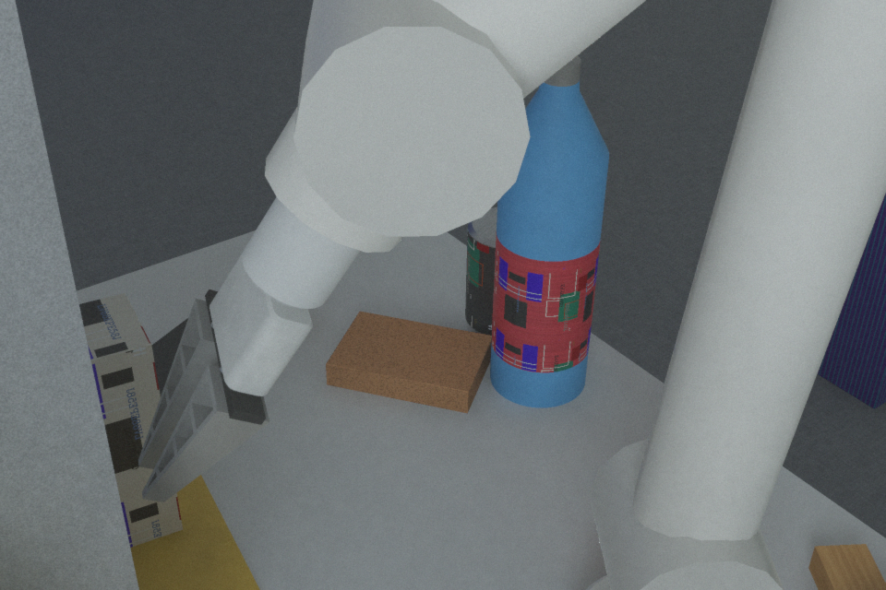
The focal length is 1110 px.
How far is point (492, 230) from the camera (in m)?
1.033
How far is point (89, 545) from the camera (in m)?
0.507
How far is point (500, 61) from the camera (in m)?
0.454
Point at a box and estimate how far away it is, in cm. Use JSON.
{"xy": [411, 361], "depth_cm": 100.6}
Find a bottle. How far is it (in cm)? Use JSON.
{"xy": [549, 250], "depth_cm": 90.0}
